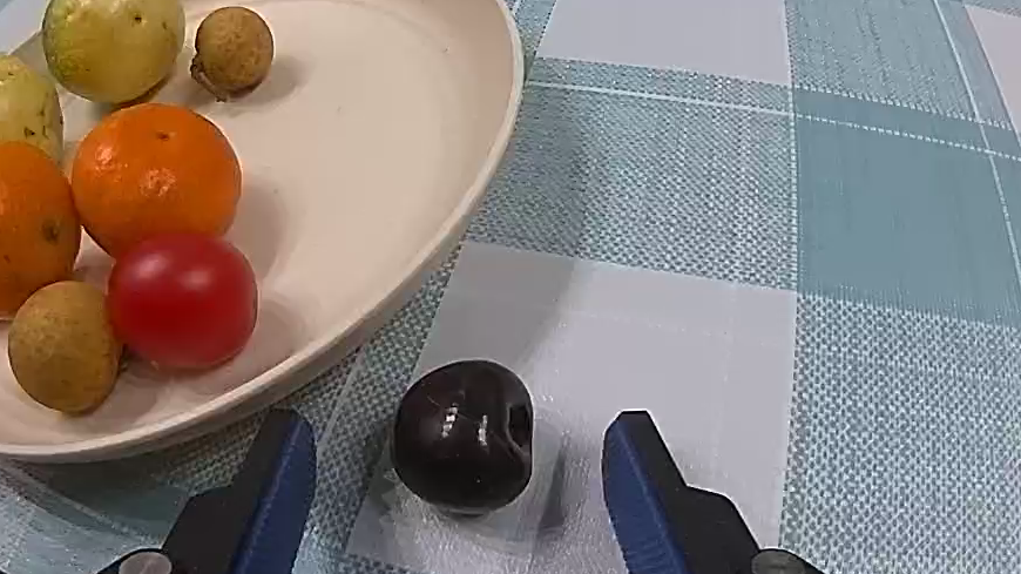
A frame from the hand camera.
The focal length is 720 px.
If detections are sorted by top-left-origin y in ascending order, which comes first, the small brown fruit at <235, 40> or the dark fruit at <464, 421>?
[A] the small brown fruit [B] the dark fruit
A
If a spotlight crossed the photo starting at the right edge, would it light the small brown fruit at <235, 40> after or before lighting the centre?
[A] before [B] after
B
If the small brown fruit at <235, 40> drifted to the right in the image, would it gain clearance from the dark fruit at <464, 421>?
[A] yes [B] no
B
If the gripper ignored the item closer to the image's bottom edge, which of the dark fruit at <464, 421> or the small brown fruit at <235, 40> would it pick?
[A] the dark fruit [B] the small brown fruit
B
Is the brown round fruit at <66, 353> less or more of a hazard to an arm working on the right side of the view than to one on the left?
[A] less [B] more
A
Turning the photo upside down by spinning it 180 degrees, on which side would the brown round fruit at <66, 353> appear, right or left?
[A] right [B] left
A
